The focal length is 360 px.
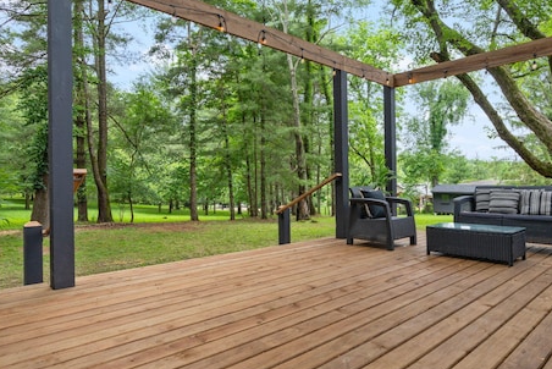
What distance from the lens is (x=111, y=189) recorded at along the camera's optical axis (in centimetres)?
1224

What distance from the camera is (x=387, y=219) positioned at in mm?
4466

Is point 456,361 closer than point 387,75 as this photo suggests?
Yes

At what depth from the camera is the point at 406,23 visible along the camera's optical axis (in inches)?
334

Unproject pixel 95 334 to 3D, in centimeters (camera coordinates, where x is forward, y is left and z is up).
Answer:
(205, 101, -84)

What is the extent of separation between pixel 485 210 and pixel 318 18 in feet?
34.5

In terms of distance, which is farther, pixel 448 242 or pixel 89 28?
pixel 89 28

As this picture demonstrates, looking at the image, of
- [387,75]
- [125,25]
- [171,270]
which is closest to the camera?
[171,270]

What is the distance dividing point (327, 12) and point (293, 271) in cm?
1196

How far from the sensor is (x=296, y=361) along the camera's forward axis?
5.59 ft

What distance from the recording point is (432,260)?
3.86m

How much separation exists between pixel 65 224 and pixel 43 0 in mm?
7922

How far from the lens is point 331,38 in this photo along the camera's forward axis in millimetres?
13748

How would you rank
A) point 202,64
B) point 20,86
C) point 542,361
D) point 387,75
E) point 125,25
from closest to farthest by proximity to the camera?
1. point 542,361
2. point 387,75
3. point 20,86
4. point 125,25
5. point 202,64

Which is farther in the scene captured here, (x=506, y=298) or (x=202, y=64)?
(x=202, y=64)

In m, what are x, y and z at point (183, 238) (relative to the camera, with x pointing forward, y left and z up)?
(7.78, 1.98, -1.16)

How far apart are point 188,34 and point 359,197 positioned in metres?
9.62

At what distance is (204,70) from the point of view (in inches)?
489

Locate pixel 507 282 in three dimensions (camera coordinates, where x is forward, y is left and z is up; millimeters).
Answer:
(3003, -1948, -824)

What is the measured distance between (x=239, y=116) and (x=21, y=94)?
7012 mm

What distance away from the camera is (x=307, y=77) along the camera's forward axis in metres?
13.3

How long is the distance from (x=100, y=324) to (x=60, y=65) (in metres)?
2.02

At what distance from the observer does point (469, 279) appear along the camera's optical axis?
313cm
